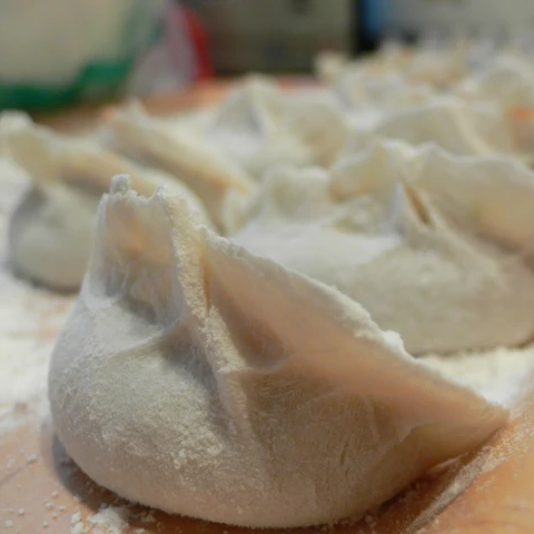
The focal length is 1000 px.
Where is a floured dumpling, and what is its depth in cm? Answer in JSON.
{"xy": [239, 382], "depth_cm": 14.9}
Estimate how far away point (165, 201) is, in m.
0.152
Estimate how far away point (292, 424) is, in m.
0.150
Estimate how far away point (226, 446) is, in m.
0.149
